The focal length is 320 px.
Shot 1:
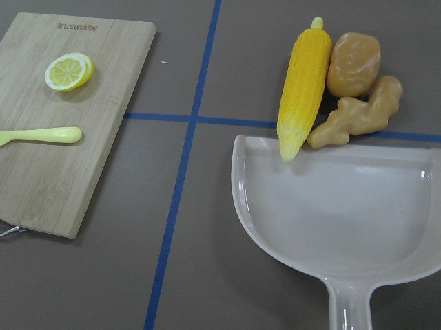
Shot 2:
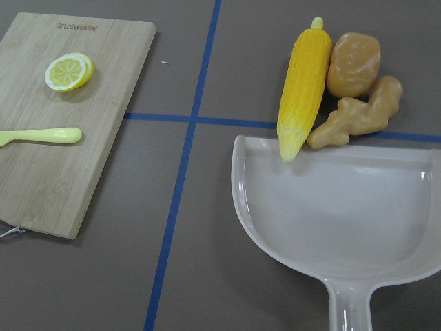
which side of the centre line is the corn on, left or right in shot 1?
right
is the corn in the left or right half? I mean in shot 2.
right
